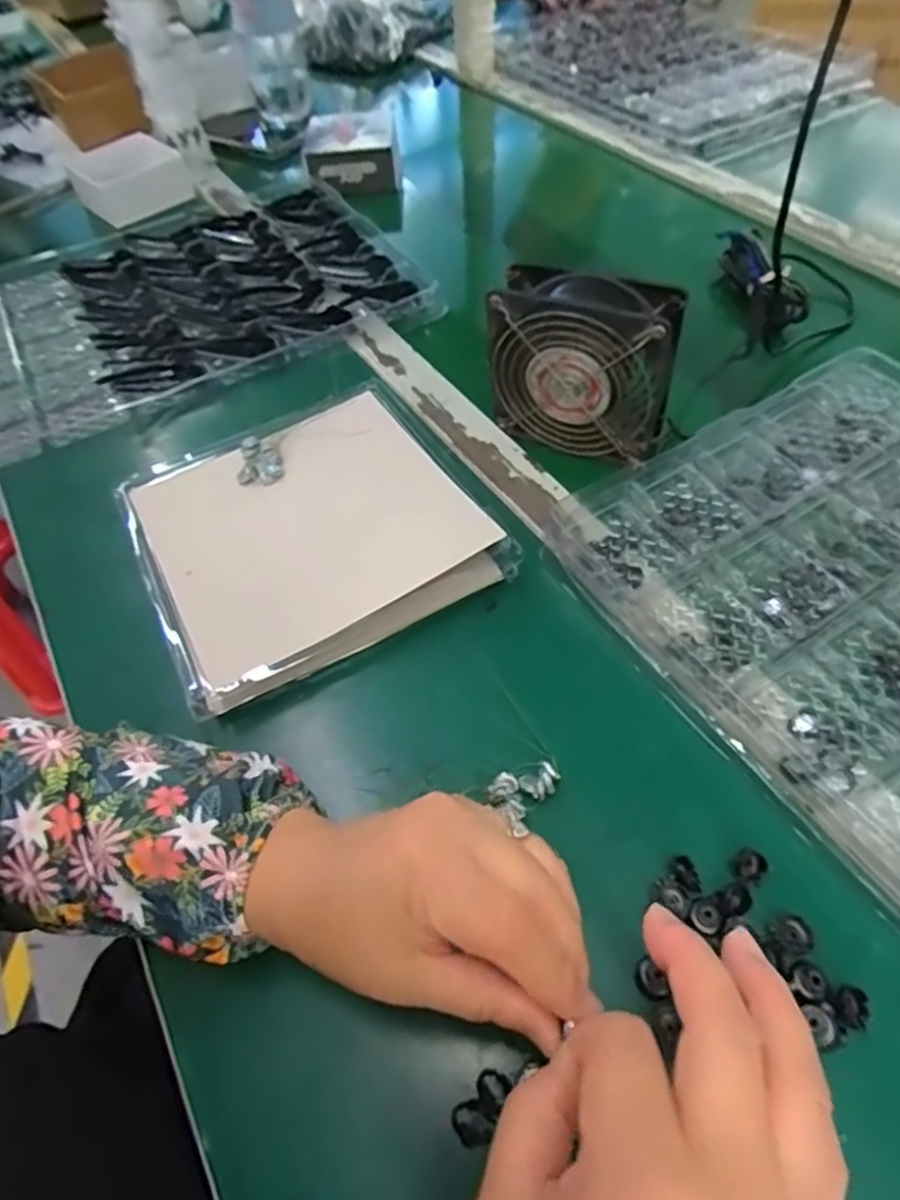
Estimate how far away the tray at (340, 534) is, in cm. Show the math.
Edge pixels: (171, 654), (498, 523)
Real size ≈ 23.1 cm
Apparent size = √((498 − 171)² + (654 − 523)²) = 352 px
Focal length ≈ 670 px
Distance from the camera = focal length × real size ÷ apparent size = 670 × 23.1 ÷ 352 = 44.0 cm
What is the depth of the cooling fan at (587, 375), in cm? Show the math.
Edge pixels: (488, 347), (677, 347)
Real size ≈ 13.0 cm
Apparent size = 677 − 488 = 189 px
Distance from the camera = focal length × real size ÷ apparent size = 670 × 13.0 ÷ 189 = 46.1 cm
